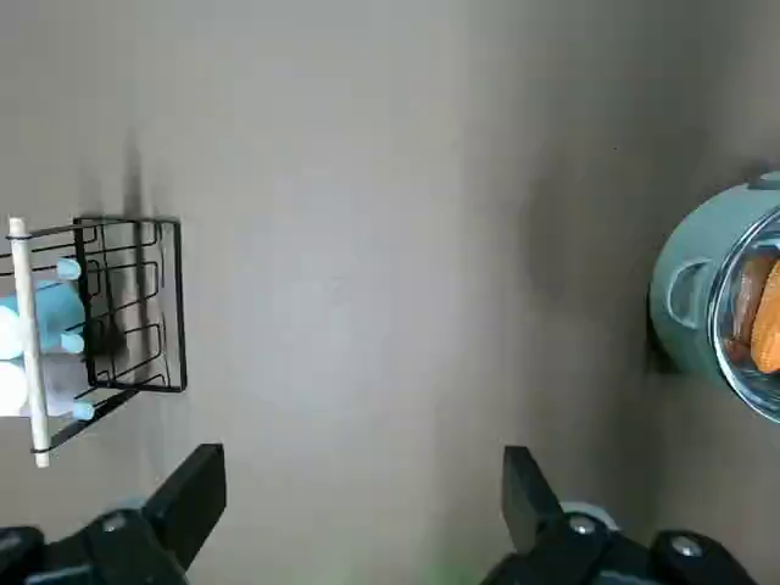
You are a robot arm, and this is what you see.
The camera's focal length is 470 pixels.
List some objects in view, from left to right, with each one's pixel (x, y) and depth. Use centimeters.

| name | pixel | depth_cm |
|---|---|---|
| light blue cup | [60, 311] | 50.8 |
| black wire rack | [129, 283] | 61.5 |
| light green pot | [695, 272] | 47.0 |

